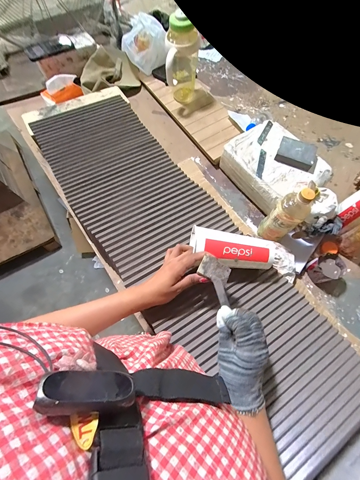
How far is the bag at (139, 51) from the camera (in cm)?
82.1
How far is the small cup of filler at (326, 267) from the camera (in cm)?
58.1
